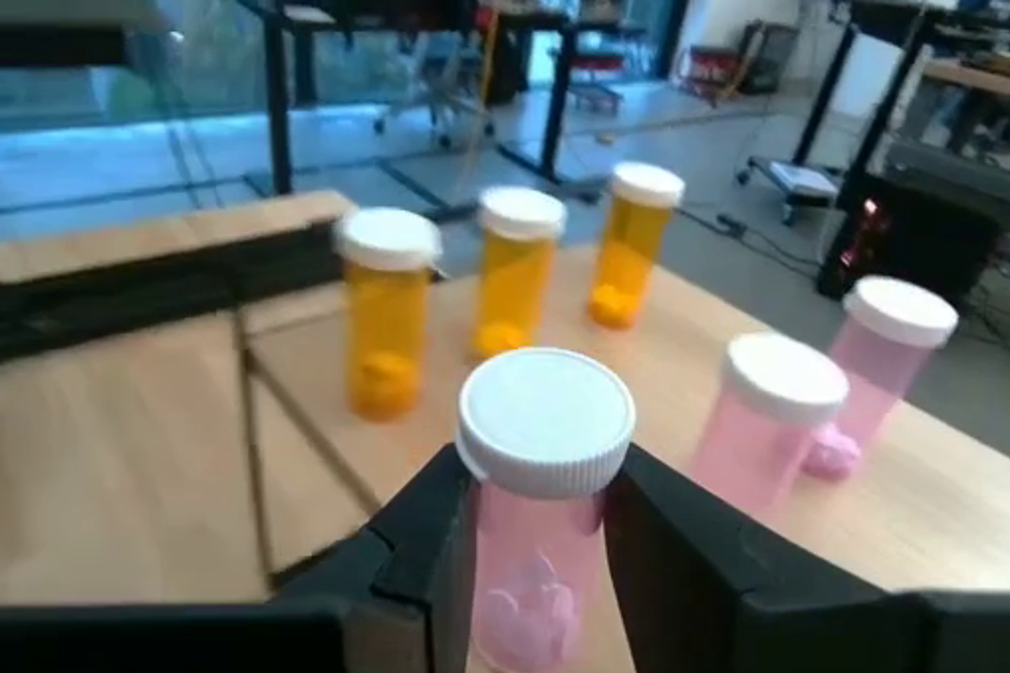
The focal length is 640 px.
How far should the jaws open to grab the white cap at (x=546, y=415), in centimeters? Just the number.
2.4
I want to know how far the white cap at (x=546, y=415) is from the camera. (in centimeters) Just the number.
8.9
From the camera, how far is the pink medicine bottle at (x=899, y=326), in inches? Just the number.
6.9
